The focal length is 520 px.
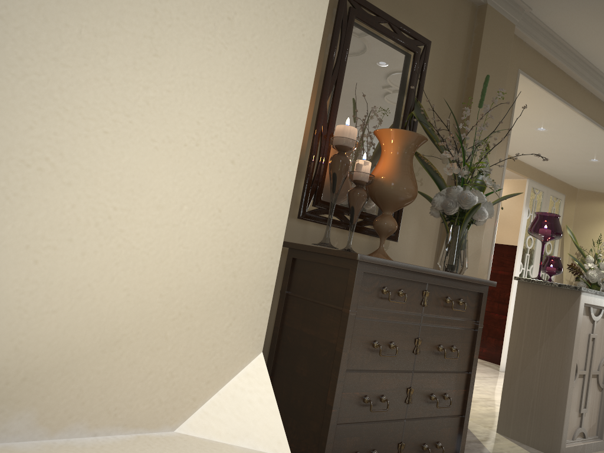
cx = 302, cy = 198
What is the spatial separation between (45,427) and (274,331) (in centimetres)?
163

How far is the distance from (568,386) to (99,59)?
9.62 ft

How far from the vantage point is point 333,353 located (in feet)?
5.66

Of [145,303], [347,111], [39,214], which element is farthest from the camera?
[347,111]

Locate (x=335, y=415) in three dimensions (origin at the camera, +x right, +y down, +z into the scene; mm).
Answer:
(109, 694, 1671)

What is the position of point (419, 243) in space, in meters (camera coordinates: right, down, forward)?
(0.58, 0.23, 2.59)

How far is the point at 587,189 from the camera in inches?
231

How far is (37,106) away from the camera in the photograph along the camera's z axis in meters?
0.37

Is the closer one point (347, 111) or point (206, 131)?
point (206, 131)

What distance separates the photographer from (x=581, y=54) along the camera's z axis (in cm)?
344

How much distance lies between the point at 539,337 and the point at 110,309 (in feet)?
9.50

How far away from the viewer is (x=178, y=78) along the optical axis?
44 centimetres

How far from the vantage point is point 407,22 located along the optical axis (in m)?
2.49

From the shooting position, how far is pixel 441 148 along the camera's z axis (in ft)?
7.84

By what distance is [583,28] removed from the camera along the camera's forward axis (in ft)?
10.2

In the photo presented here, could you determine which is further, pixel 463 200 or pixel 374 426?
pixel 463 200

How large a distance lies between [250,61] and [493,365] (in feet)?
18.5

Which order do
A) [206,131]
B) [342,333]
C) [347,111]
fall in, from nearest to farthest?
[206,131] → [342,333] → [347,111]

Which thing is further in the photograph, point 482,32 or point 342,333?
point 482,32

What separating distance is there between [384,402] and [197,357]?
154 cm

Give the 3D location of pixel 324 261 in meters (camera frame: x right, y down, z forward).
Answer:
(0.08, 0.22, 1.84)

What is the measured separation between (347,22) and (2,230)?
204 centimetres

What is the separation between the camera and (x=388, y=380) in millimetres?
1838
